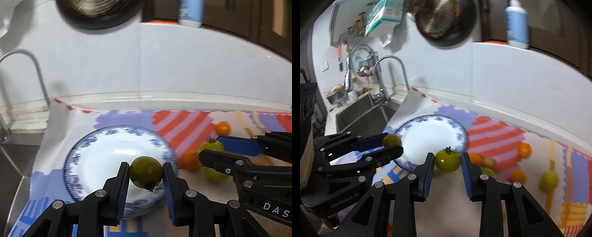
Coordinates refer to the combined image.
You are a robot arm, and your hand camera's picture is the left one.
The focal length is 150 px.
Prompt: What's the distance from my viewpoint to the surface at x=172, y=216?
Response: approximately 6.8 cm

Prompt: I need to know which is nearer the camera, the blue-rimmed white plate at pixel x=100, y=158 or the small green tomato at pixel x=146, y=174.
Response: the small green tomato

Prompt: Can you tell how far the surface at x=234, y=198 is from the camera?
Response: approximately 19.9 cm

Prompt: Estimate the true distance between the blue-rimmed white plate at pixel x=100, y=158 and the small green tomato at pixel x=146, y=174.
Response: approximately 19.3 cm

Prompt: Please tell me whether the surface at x=161, y=169 or the surface at x=241, y=26 is farther from the camera.
Response: the surface at x=241, y=26

Prompt: I want the one farther from the camera, the surface at x=110, y=233 or the surface at x=84, y=141.
Response: the surface at x=84, y=141

Prompt: Estimate the distance from the camera to the surface at x=116, y=6.
Response: approximately 23.0 cm

Prompt: Please give distance of the surface at x=172, y=216 from the surface at x=116, y=6.
Response: approximately 34.0 cm

